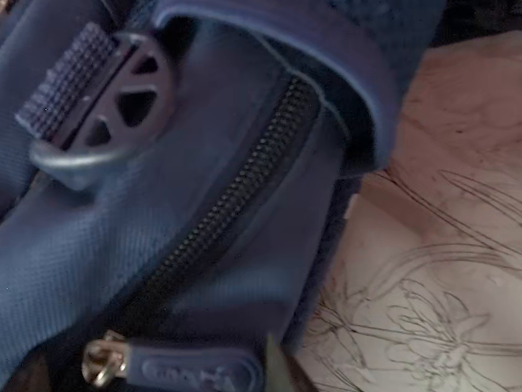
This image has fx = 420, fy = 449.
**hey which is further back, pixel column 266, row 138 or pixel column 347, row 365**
pixel column 347, row 365

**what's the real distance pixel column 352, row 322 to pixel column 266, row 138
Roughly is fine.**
17 centimetres

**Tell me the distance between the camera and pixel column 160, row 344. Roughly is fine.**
9 centimetres

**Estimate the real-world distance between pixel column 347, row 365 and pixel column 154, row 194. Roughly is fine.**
18 centimetres

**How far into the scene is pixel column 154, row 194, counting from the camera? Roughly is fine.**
8 centimetres

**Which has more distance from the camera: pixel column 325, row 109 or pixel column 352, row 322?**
pixel column 352, row 322

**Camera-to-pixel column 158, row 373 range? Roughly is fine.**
9 centimetres

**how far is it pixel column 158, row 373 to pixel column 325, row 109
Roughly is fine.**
7 centimetres

